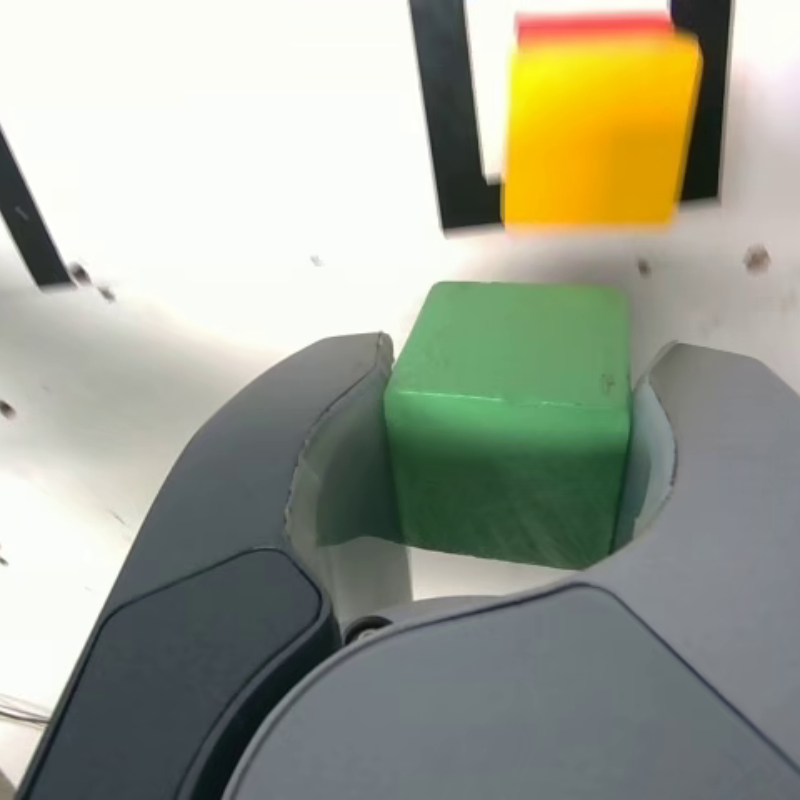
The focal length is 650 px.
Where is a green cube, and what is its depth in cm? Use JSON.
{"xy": [507, 419], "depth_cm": 10.3}
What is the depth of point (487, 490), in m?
0.110
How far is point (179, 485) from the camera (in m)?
0.087
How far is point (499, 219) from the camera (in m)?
0.241
